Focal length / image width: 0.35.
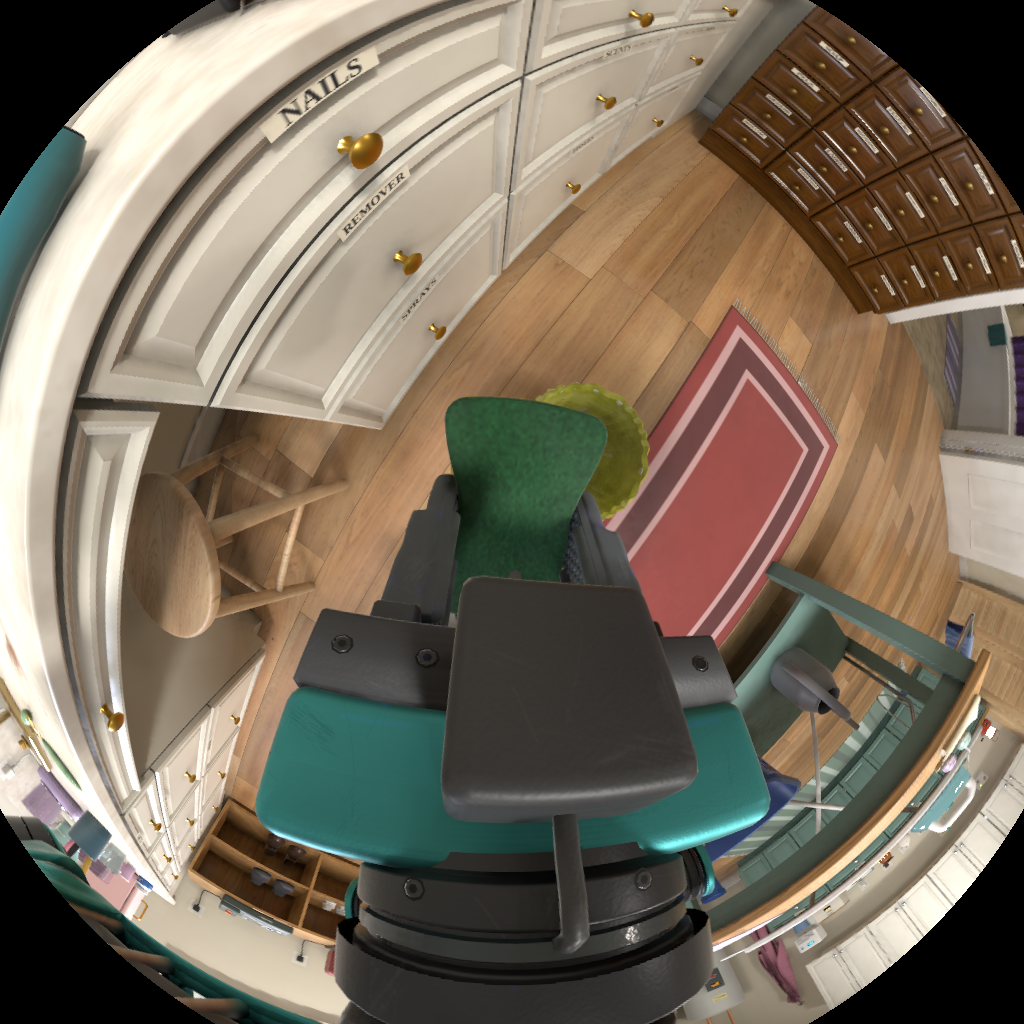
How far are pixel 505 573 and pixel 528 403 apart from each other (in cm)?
7.1

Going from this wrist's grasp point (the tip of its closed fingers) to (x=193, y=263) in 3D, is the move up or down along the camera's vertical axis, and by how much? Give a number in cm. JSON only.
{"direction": "up", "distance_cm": 14.5}

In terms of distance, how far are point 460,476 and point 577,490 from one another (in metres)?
0.045

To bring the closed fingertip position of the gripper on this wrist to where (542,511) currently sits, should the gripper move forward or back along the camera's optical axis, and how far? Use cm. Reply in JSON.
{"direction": "back", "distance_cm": 1.8}

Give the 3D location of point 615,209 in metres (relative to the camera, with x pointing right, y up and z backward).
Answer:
(0.296, 0.865, -0.731)

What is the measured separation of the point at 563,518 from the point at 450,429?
0.055m

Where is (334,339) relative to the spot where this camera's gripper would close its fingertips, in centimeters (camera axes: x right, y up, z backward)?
(-19.7, 19.0, -17.2)

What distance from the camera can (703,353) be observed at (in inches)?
32.23

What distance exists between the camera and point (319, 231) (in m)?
0.193

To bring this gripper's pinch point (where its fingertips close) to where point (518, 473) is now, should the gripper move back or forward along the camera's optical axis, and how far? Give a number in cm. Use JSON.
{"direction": "back", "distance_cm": 2.2}

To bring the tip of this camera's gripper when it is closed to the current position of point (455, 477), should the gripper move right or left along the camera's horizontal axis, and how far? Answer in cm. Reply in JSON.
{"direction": "left", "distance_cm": 2.1}

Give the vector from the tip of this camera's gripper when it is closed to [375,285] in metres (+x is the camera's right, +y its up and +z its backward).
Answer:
(-0.152, 0.251, -0.164)

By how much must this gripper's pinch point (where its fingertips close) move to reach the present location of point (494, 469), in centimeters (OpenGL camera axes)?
(-0.7, 1.5, 2.4)

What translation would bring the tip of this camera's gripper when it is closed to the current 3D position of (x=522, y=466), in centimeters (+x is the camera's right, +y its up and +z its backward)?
(0.4, 1.6, 2.3)

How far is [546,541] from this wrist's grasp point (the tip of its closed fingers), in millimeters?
24

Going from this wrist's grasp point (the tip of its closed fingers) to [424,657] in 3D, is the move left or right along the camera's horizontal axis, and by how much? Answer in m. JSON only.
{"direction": "left", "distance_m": 0.017}

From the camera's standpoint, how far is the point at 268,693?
3.015 ft

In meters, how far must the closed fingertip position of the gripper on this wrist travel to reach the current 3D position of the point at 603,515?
0.382

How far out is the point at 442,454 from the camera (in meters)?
0.829

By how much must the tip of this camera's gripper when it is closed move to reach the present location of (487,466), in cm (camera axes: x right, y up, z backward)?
(-0.9, 1.6, 2.5)
